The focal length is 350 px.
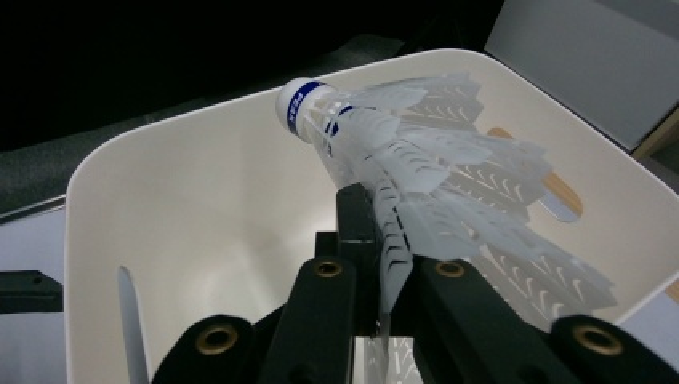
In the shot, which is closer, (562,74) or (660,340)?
(660,340)

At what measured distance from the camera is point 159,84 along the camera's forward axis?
1.055 metres

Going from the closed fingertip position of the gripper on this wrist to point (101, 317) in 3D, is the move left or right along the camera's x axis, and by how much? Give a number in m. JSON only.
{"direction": "left", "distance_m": 0.104}

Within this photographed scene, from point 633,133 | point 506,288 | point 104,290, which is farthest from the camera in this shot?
point 633,133

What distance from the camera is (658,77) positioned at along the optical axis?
1.043m

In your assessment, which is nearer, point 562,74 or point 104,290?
point 104,290

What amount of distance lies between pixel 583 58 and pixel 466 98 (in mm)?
1361

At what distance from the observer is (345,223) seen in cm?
8.3

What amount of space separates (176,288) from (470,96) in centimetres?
22.6

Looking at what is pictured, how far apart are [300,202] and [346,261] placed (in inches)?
8.56

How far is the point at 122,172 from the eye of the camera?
182mm

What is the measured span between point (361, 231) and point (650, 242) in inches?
7.00

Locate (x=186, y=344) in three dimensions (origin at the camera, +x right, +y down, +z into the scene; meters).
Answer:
(-0.023, 0.023, 0.052)

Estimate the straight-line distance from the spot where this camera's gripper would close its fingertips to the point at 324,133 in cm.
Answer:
3.2

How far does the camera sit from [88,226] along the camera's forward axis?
6.14 inches

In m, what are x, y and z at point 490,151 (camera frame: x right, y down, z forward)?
(0.056, -0.015, 0.128)

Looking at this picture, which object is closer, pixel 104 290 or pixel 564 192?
pixel 104 290

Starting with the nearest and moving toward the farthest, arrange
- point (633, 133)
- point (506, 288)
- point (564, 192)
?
1. point (506, 288)
2. point (564, 192)
3. point (633, 133)

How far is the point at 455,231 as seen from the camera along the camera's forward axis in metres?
0.086

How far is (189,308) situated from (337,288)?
0.229m

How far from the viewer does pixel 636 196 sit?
17.9cm

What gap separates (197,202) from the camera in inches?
9.10

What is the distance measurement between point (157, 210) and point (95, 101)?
1.052 metres

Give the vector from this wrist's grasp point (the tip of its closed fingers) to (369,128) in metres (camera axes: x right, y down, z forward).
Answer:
(0.001, -0.027, 0.002)

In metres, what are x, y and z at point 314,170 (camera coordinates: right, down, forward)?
(-0.019, -0.016, 0.270)

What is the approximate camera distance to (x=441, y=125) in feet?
0.503

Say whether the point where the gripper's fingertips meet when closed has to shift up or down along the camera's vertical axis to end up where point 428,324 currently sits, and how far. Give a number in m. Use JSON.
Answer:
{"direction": "down", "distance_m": 0.019}
